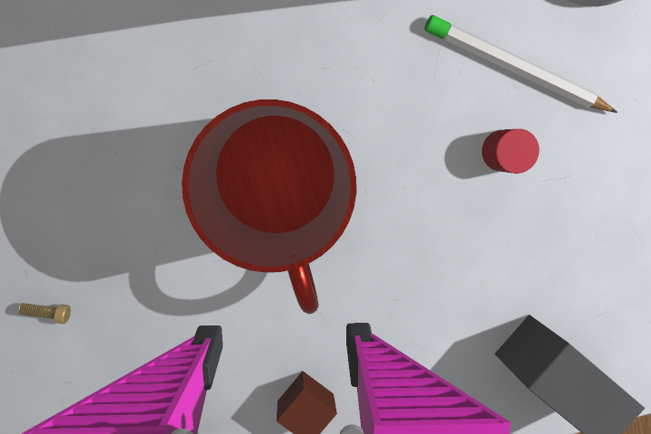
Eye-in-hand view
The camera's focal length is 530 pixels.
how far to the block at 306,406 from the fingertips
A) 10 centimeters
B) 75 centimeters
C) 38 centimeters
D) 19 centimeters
D)
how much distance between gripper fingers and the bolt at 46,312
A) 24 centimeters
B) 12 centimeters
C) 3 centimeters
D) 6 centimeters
A)
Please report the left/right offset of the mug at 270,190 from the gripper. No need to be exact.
left: 2 centimeters
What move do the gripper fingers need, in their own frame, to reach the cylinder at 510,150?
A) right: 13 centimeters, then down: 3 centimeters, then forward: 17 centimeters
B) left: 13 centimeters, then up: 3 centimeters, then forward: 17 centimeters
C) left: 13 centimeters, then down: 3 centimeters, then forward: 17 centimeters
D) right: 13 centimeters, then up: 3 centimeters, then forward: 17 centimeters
D)
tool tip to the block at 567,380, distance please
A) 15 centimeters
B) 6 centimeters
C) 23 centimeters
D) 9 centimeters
C)
